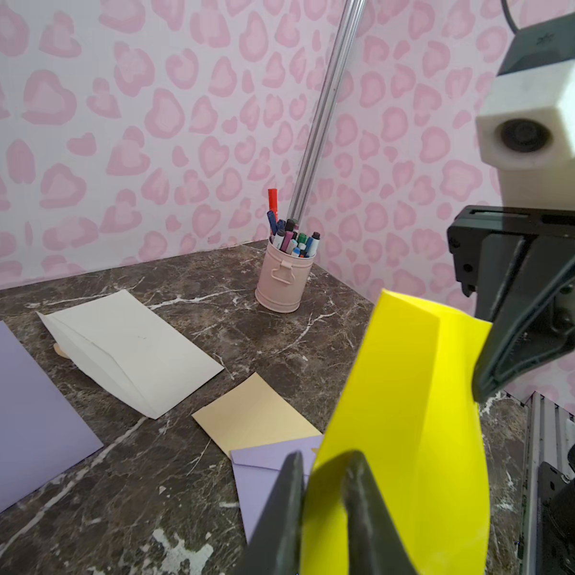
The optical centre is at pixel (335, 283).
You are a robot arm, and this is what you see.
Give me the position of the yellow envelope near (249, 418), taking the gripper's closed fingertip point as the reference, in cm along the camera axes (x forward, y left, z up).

(31.6, 9.9, -10.7)

